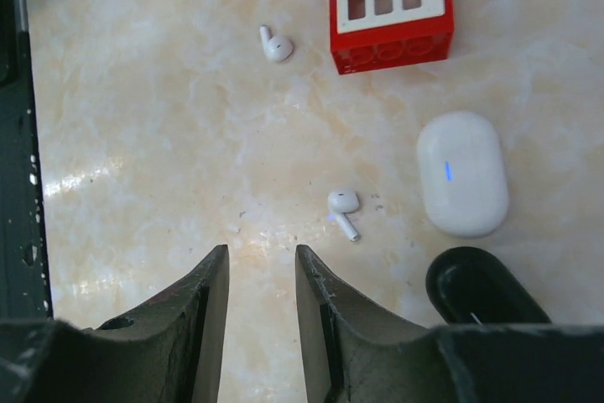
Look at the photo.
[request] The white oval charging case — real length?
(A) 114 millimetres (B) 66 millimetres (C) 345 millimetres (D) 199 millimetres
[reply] (B)
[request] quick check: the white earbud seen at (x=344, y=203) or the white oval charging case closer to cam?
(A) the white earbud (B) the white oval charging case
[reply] (B)
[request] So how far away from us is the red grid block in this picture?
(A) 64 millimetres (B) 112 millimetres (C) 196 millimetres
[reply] (C)
